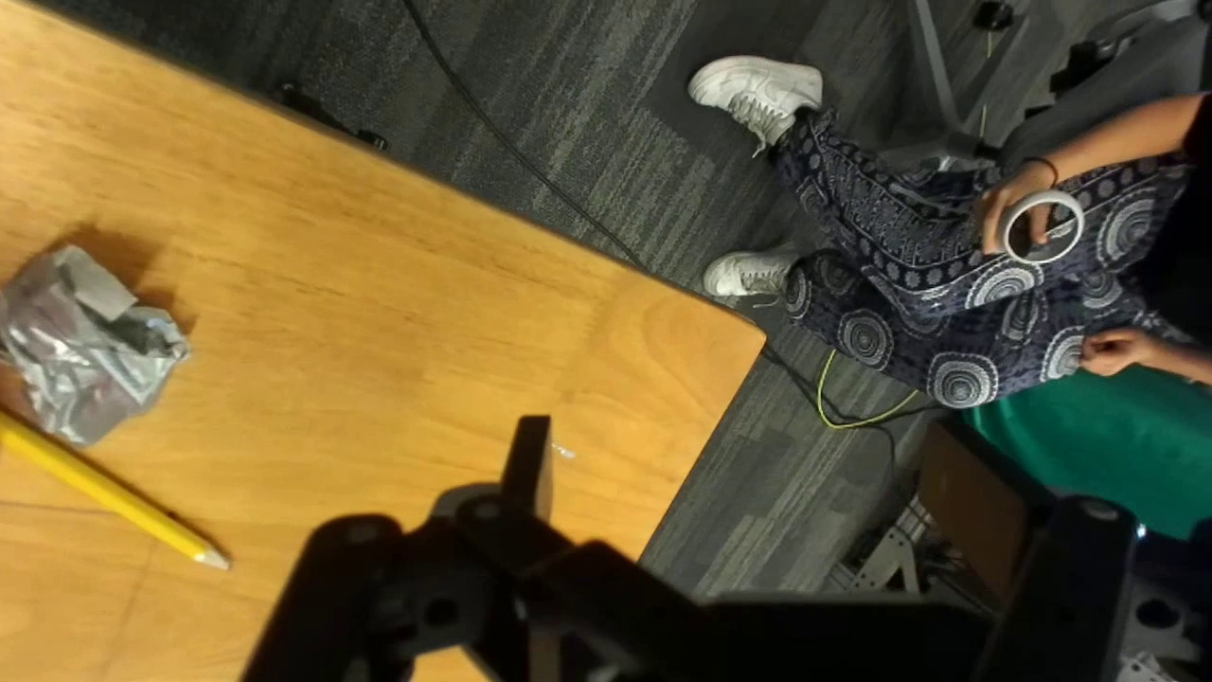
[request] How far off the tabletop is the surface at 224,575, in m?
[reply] ~0.000 m
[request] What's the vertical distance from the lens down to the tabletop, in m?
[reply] ~0.232 m
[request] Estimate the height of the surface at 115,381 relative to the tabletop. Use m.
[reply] ~0.024 m
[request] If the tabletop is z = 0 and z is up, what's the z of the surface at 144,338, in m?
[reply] ~0.021 m
